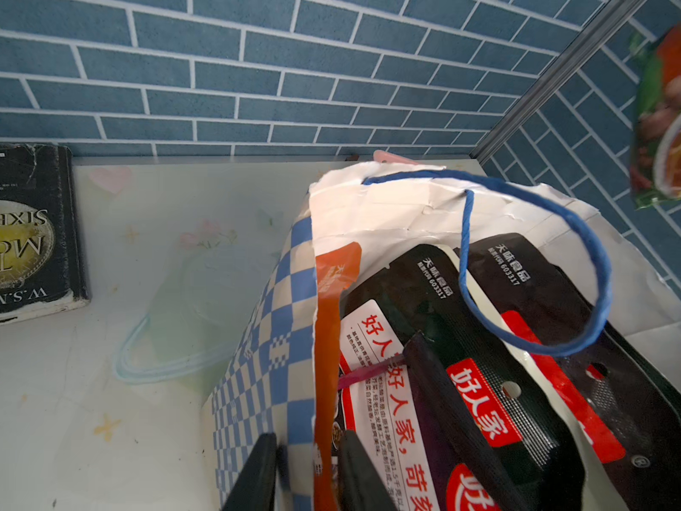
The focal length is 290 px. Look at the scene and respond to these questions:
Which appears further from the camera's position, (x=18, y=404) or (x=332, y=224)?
(x=18, y=404)

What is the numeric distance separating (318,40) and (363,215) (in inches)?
13.78

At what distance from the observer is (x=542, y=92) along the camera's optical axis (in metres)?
0.678

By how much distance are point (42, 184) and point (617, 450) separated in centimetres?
56.2

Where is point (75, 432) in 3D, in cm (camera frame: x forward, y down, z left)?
(23.8, 16.0, 25.7)

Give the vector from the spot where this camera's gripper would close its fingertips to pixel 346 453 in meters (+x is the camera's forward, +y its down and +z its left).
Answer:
(-0.013, -0.004, -0.013)

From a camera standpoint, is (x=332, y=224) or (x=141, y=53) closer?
(x=332, y=224)

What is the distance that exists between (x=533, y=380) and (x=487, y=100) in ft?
2.068

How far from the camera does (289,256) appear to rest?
10.7cm

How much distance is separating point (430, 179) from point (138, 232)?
14.57 inches

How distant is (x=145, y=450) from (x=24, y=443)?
0.104 meters

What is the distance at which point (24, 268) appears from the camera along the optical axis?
0.266 meters

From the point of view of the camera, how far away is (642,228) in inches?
23.69

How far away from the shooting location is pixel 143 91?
35.7 cm

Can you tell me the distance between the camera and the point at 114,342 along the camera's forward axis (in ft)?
0.931

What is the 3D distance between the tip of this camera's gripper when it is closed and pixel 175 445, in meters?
0.268

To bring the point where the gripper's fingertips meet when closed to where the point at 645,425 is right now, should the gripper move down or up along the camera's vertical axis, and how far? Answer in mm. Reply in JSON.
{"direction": "down", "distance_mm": 25}

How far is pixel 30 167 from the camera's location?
0.317 metres

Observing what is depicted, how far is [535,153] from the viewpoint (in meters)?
0.724

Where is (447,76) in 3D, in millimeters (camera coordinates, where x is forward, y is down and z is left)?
(553, -295, -184)

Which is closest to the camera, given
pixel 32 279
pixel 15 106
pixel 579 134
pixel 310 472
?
pixel 310 472

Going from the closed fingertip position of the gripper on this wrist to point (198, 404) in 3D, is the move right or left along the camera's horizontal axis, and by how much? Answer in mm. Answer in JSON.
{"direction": "left", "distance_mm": 146}

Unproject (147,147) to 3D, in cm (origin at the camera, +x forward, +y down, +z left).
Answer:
(41.6, -15.4, 29.8)

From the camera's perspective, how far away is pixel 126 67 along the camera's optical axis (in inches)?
13.02

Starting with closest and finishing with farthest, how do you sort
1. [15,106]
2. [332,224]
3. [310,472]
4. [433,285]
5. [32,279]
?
1. [310,472]
2. [332,224]
3. [433,285]
4. [32,279]
5. [15,106]

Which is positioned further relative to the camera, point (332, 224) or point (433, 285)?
point (433, 285)

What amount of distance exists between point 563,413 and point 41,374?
16.92 inches
